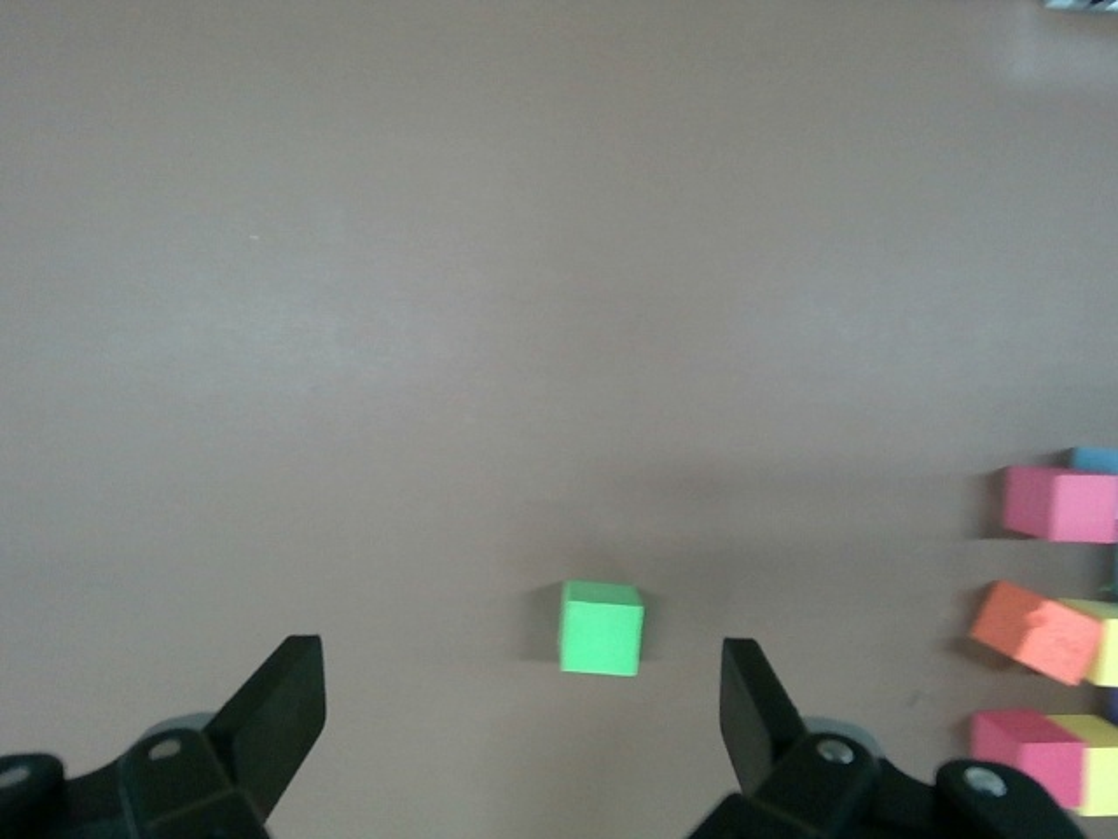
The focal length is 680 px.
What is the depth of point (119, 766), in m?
0.10
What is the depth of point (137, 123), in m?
0.57
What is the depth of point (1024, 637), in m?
0.59
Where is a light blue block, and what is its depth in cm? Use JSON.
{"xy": [1089, 458], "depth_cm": 62.5}
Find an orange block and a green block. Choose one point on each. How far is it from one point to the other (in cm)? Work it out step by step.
Orange block: pixel (1054, 638), depth ~ 58.7 cm
Green block: pixel (603, 612), depth ~ 55.9 cm
Offset across the image ~ 39.8 cm
Depth offset = 58.7 - 55.9 = 2.8 cm
Total distance = sqrt(offset across the image**2 + depth offset**2) = sqrt(39.8**2 + 2.8**2) = 39.9 cm
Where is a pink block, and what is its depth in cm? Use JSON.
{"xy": [1019, 738], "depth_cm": 60.2}
